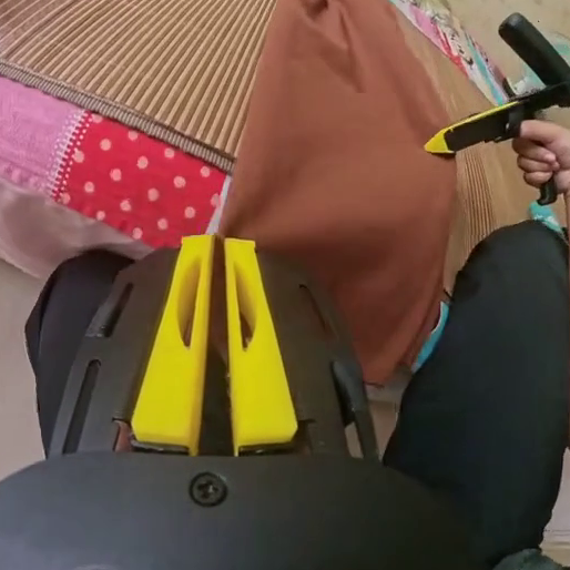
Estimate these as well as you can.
### Estimate the true distance between the surface at x=187, y=89 and the surface at x=102, y=216. Use millimeters.
125 mm.

### Would the surface at x=458, y=98 be more than 300 mm from the camera in this shot?
Yes.

### Depth reading at the surface at x=49, y=232 (millimeters)?
213 mm.

### is the surface at x=203, y=7 behind the surface at x=9, y=68 depth-wise
Yes.

### i need the depth for the surface at x=102, y=216
Use millimeters.
191 mm.

### Distance from the surface at x=105, y=202 to the surface at x=49, y=232 (millimeters)?
83 mm.

### What's the distance to the surface at x=105, y=202 from the camera position (millimeters)?
187 mm.

